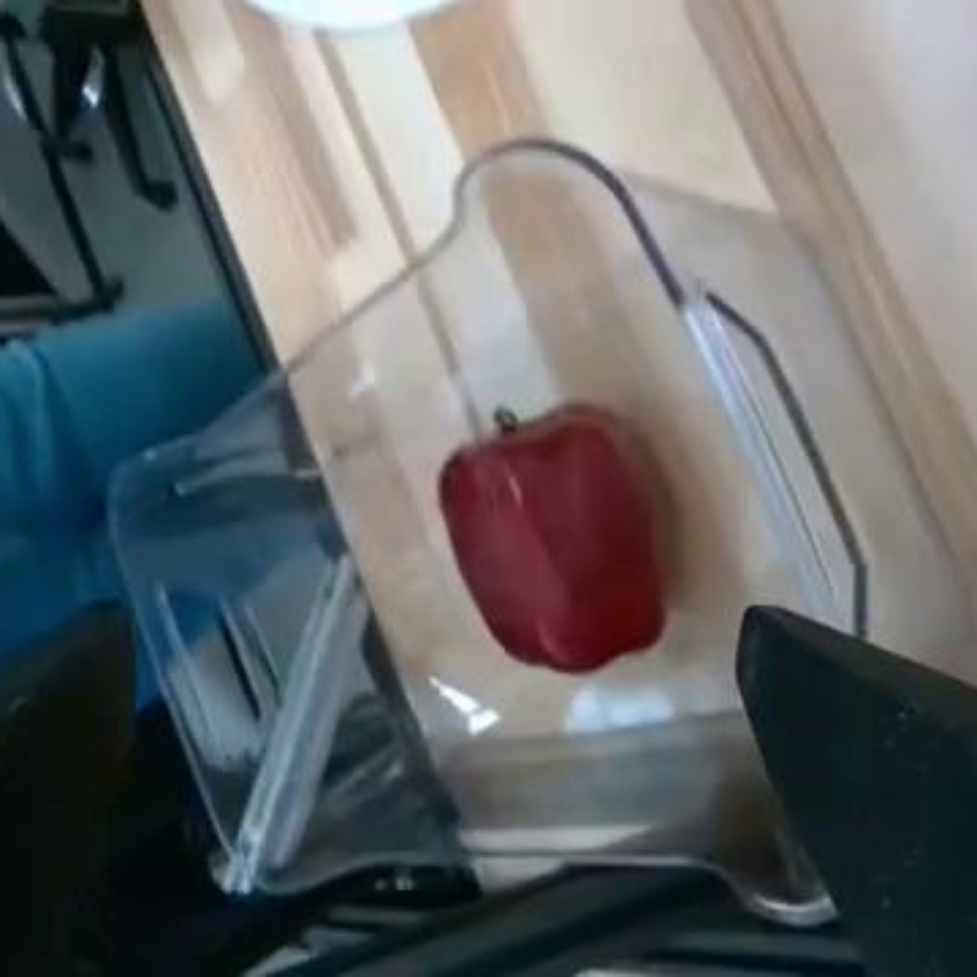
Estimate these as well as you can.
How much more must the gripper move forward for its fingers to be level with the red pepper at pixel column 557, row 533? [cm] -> 13.9 centimetres along the approach axis.
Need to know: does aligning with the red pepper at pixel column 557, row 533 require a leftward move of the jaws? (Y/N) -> N.
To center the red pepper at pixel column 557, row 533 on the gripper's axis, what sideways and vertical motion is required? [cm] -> It's 4.6 centimetres right and 4.4 centimetres down in the gripper's frame.
